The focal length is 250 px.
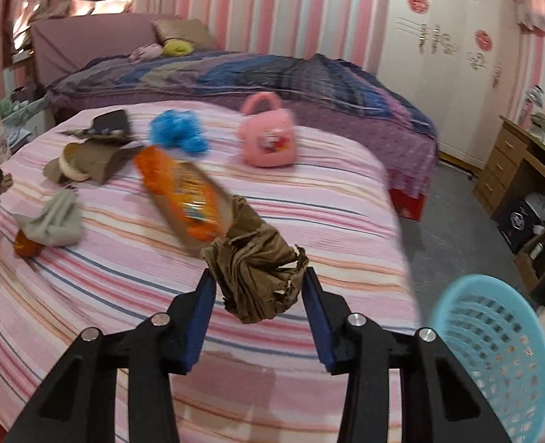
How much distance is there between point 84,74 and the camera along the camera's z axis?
95.2 centimetres

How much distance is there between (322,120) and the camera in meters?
0.810

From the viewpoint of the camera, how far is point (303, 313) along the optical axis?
0.576 ft

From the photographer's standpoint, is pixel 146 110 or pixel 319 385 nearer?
pixel 319 385

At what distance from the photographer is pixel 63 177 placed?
24.4cm

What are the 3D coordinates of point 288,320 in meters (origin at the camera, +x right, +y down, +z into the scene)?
(0.012, 0.072, 0.170)

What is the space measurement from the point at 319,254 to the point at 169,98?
0.928 meters

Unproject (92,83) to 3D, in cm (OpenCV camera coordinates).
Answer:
(-93.5, -71.5, 88.2)

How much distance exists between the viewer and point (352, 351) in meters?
0.068

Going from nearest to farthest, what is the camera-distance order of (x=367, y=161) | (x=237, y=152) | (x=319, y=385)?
(x=319, y=385), (x=237, y=152), (x=367, y=161)

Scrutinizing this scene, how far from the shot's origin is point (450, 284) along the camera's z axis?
85.2cm

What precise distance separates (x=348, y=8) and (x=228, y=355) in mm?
2982

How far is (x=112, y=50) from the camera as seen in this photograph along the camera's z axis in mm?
1321

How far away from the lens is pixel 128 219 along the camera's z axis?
0.736ft

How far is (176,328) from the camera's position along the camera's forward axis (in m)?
0.072

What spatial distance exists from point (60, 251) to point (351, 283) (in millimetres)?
278

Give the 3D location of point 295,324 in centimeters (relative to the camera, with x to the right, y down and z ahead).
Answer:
(1.7, 7.5, 16.8)

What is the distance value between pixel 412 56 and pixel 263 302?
237.8 cm

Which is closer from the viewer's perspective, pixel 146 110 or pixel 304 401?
pixel 304 401

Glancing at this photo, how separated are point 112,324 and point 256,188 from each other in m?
0.209

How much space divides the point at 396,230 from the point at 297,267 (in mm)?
222

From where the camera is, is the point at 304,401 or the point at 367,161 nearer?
the point at 304,401

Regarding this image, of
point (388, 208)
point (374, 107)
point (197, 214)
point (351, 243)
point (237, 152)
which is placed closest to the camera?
point (197, 214)
